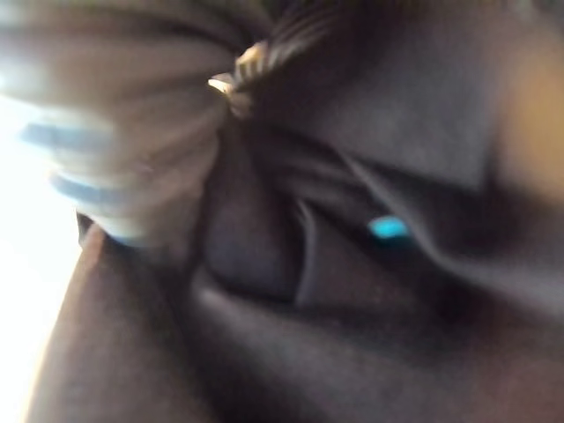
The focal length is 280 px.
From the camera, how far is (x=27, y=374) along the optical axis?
5.3cm

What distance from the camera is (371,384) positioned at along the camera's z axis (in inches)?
2.40

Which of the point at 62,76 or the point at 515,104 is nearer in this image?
the point at 62,76

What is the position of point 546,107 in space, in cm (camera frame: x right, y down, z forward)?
(7.3, -3.1, 7.2)

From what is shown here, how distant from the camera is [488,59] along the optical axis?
3.06 inches

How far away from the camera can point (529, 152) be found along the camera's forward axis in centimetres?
7.6

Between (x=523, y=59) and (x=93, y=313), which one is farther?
(x=523, y=59)

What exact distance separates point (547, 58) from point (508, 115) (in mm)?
16

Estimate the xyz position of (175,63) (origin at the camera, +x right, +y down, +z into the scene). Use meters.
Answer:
(-0.016, -0.028, 0.049)

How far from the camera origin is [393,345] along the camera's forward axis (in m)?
0.06

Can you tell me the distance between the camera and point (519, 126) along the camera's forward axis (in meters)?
0.08

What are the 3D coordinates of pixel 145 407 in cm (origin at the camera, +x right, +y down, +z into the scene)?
(-2.2, 3.2, 4.9)

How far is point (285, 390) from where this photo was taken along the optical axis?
60 mm

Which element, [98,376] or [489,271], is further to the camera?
[489,271]

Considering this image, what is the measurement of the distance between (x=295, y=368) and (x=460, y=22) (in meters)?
0.10

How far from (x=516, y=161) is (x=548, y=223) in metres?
0.02

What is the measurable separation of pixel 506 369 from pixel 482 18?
92 millimetres

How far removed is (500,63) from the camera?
0.08 meters

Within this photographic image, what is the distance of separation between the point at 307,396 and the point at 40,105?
74 millimetres

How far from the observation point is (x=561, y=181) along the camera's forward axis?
7.3cm
